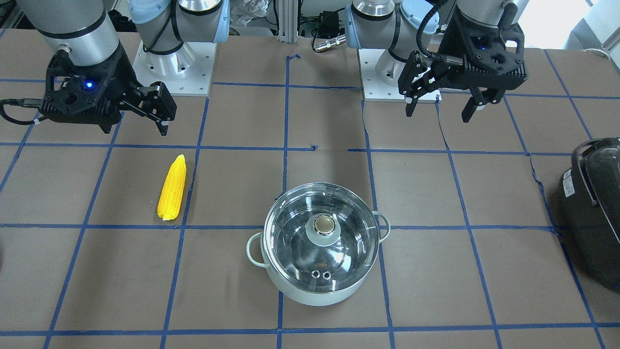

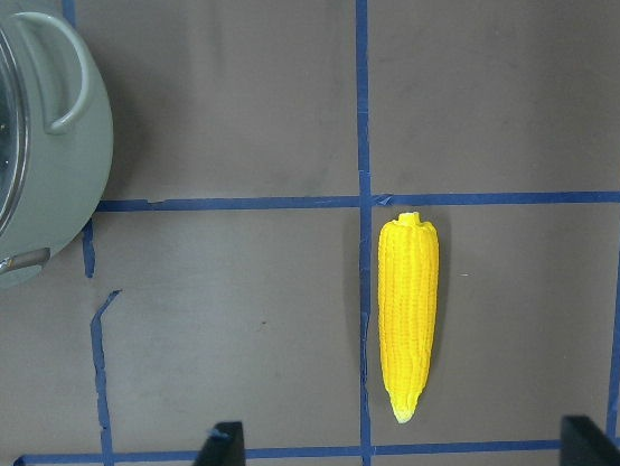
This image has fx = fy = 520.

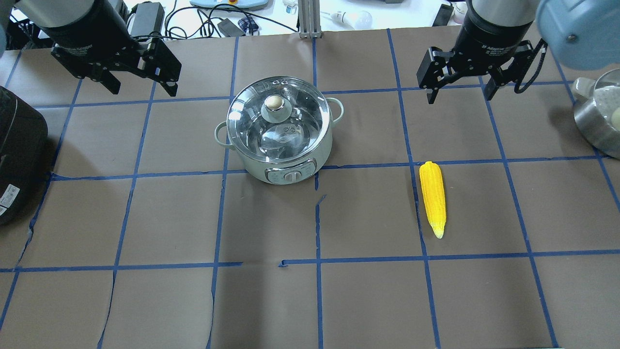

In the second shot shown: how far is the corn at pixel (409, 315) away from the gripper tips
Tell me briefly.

Measured from the fingertips, the corn at pixel (409, 315) is 275 millimetres away.

